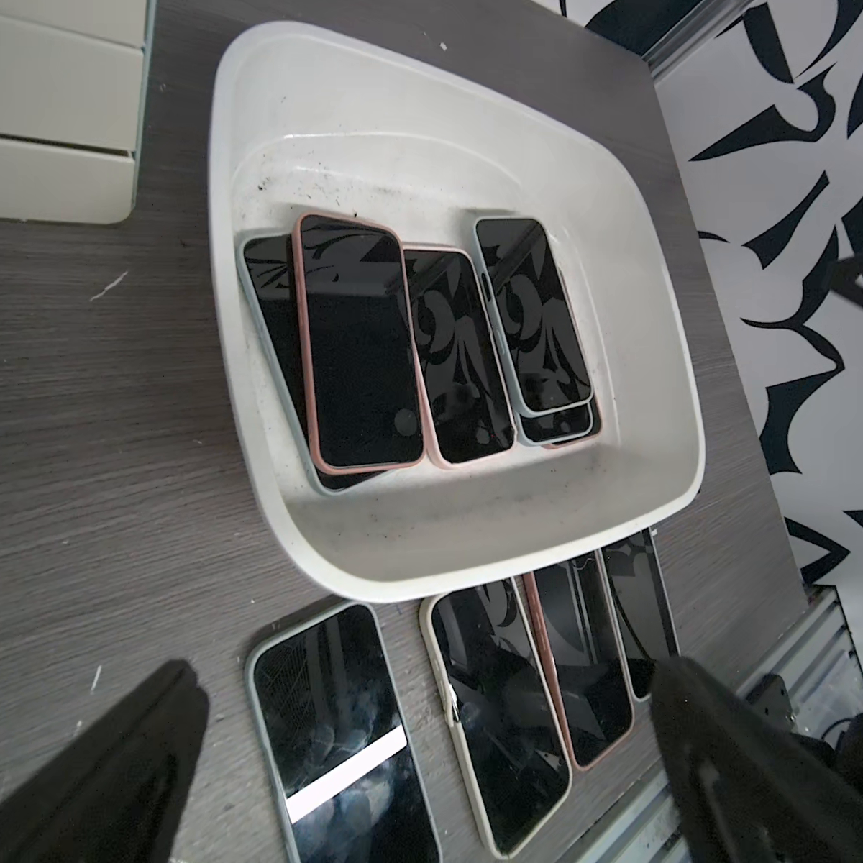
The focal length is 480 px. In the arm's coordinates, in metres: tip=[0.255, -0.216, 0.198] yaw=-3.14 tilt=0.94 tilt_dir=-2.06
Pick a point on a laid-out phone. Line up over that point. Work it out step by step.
Laid-out phone: pixel (336, 744)
Where the gripper would land: (219, 629)
Offset right in the image ≈ 0.064 m
Offset up in the image ≈ -0.054 m
Image right, in the arm's axes = (cos(yaw), sin(yaw)) = (cos(-3.14), sin(-3.14)) = (-1.000, -0.002)
Image up, in the arm's axes = (-sin(yaw), cos(yaw)) = (0.002, -1.000)
Move = offset right · image right + offset up · image up = 0.064 · (-1.000, -0.002) + (-0.054) · (0.002, -1.000) = (-0.064, 0.054) m
New position = tip + move = (0.255, -0.216) + (-0.064, 0.054) = (0.191, -0.162) m
Length of the move = √((-0.064)² + 0.054²) = 0.084 m
Lined up already (within 0.02 m)? 0.084 ≥ 0.02, so no
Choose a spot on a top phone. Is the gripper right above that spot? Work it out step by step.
Top phone: pixel (547, 372)
Where the gripper would land: (219, 629)
Offset right in the image ≈ 0.217 m
Offset up in the image ≈ 0.169 m
Image right, in the arm's axes = (cos(yaw), sin(yaw)) = (cos(-3.14), sin(-3.14)) = (-1.000, -0.002)
Image up, in the arm's axes = (-sin(yaw), cos(yaw)) = (0.002, -1.000)
Move = offset right · image right + offset up · image up = 0.217 · (-1.000, -0.002) + 0.169 · (0.002, -1.000) = (-0.217, -0.169) m
New position = tip + move = (0.255, -0.216) + (-0.217, -0.169) = (0.038, -0.385) m
Length of the move = √((-0.217)² + (-0.169)²) = 0.275 m
Lined up (within 0.02 m)? 0.275 ≥ 0.02, so no
